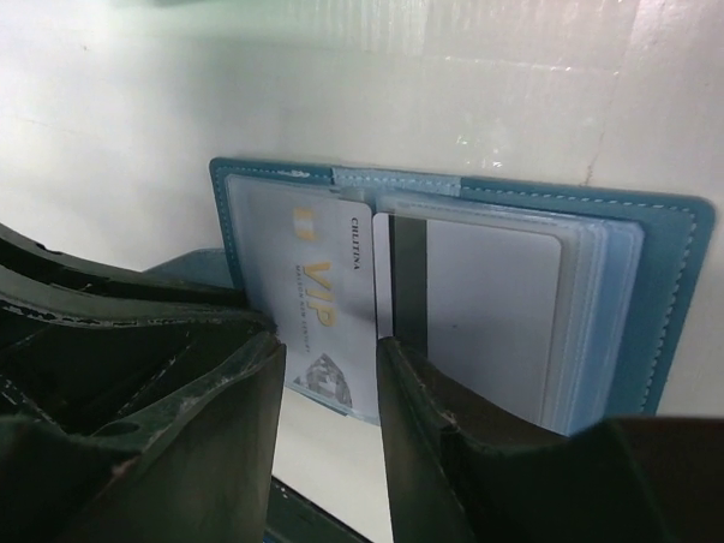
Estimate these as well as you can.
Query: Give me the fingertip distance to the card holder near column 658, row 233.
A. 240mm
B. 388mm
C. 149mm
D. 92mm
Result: D
